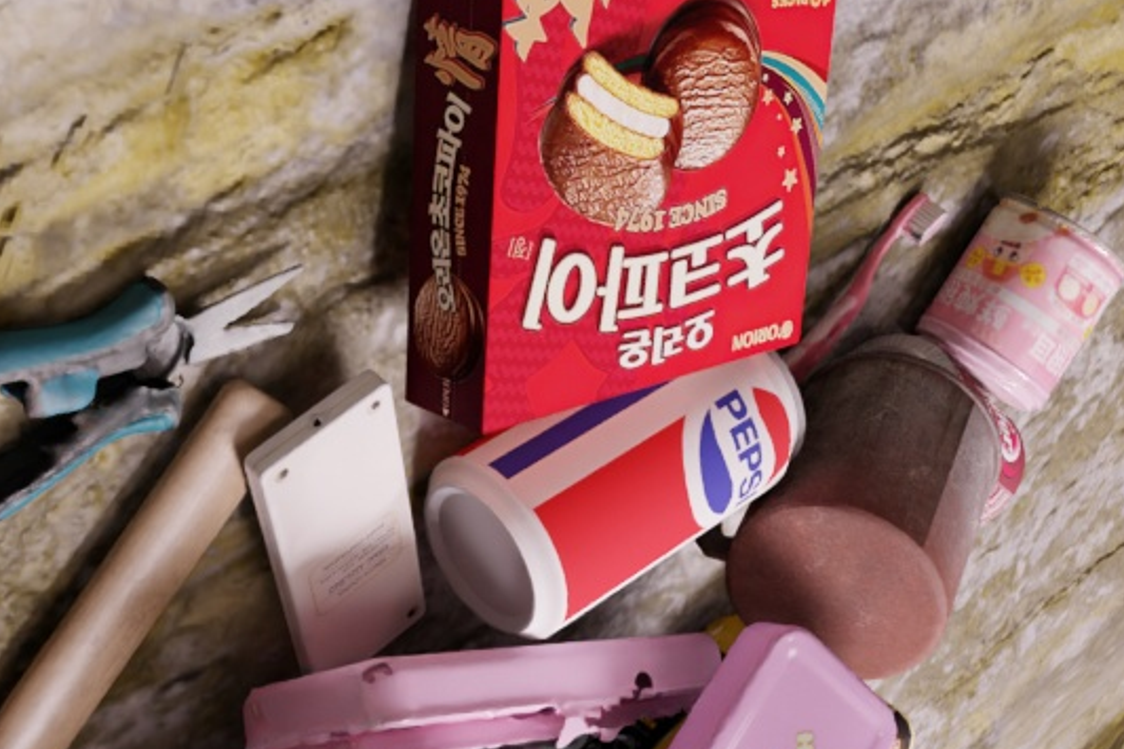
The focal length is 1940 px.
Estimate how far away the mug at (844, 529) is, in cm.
77.0
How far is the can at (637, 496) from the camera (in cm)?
69.2
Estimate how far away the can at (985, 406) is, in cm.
86.5
